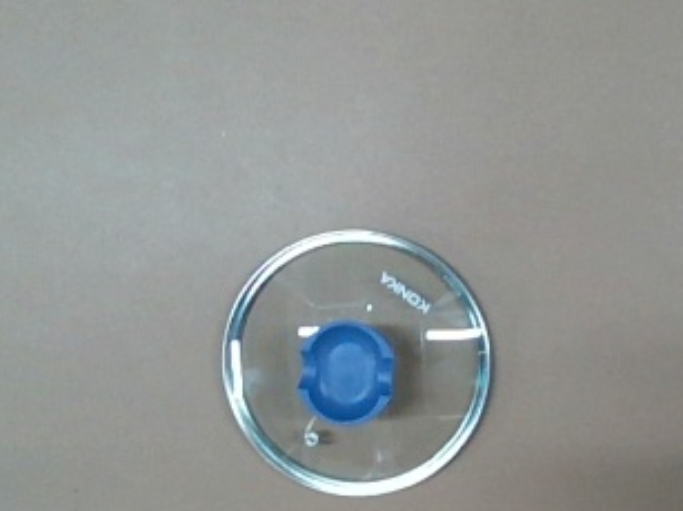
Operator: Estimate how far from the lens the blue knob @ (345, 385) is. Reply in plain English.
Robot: The distance from the camera to the blue knob @ (345, 385) is 50.9 centimeters.
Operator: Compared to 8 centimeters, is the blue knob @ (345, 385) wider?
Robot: Nope.
